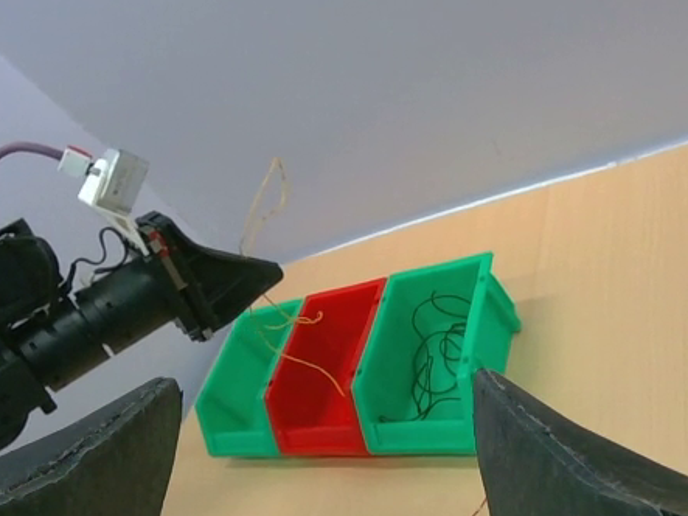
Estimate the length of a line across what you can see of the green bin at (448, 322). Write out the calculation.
True size ≈ 19.1 cm
Edges: (404, 452), (469, 257)
Size in pixels = √((469 − 404)² + (452 − 257)²) = 206 px
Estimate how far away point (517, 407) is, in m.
0.117
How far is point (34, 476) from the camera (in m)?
0.086
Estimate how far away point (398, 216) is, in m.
0.850
